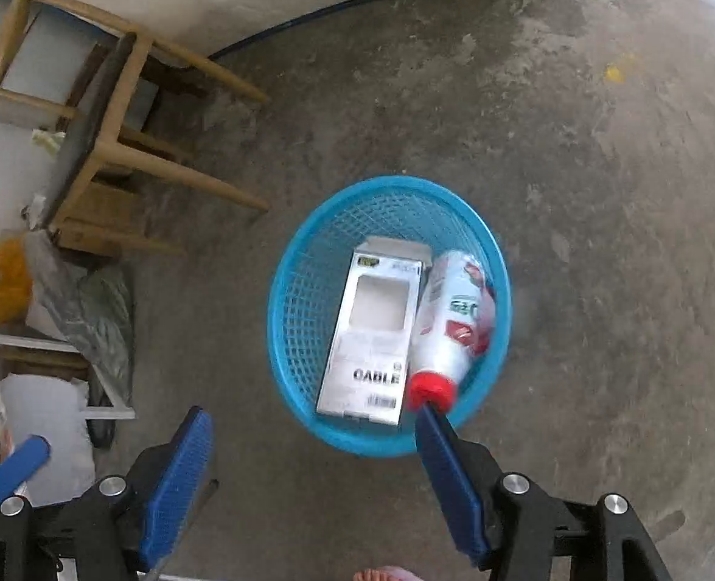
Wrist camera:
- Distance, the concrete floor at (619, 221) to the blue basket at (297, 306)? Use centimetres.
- about 41.9 cm
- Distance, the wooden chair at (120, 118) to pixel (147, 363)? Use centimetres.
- about 75.8 cm
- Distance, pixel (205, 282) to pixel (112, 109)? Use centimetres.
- about 48.3 cm
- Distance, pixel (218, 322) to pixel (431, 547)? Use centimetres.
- about 63.0 cm
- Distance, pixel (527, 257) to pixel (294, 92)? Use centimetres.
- about 65.2 cm
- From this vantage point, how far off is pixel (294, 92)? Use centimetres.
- about 79.4 cm
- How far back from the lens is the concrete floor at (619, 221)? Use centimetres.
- about 38.8 cm
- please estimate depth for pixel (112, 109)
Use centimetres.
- about 47.2 cm
